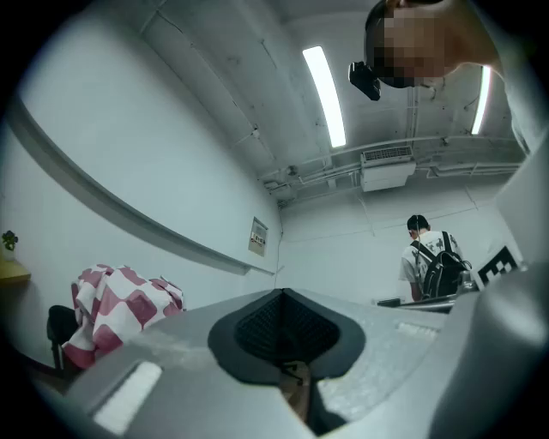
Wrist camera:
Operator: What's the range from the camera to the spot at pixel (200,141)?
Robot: 123.3 centimetres
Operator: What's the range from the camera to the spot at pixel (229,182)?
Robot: 160.3 centimetres
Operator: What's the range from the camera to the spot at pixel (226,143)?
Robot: 164.9 centimetres
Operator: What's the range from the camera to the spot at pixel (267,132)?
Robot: 178.6 centimetres
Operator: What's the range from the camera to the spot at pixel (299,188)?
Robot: 252.5 centimetres
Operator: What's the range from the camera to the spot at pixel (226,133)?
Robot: 164.7 centimetres
